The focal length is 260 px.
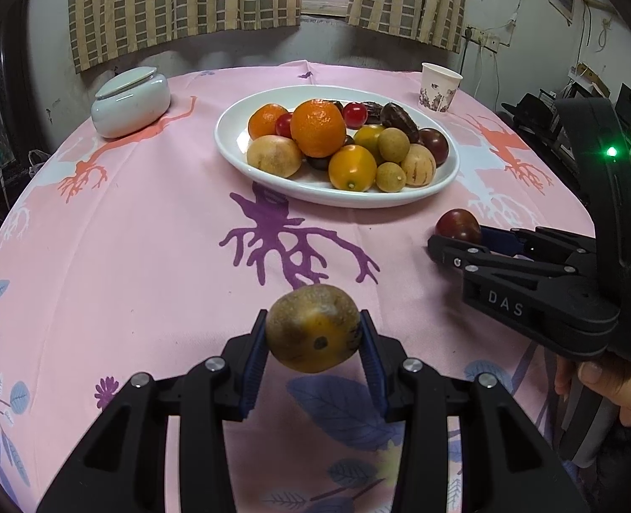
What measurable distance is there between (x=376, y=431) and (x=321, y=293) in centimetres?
8.5

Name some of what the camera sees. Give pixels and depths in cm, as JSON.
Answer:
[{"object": "plate", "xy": [447, 180], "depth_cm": 18.5}, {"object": "brown fruit", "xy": [312, 328], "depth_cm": 9.5}]

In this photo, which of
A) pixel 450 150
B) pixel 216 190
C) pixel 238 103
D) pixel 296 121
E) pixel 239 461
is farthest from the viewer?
pixel 238 103

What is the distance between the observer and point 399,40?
0.722m

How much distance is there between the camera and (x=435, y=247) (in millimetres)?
171

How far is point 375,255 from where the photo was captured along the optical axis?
0.179m

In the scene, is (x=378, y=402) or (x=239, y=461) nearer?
(x=378, y=402)

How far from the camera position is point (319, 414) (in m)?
0.118

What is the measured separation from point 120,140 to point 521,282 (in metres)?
0.455

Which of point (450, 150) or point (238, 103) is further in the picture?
point (238, 103)

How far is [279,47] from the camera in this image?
726mm

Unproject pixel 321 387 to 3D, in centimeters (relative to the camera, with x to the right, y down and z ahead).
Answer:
(0.4, 7.0, 12.7)

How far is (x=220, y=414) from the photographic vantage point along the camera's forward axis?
2.53 inches

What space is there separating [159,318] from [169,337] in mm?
15

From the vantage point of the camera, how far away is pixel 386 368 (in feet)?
0.257

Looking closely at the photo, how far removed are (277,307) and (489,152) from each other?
0.375 meters

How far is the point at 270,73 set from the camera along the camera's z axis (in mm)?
411

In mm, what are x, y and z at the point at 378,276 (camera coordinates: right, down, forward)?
(42, 14, 168)
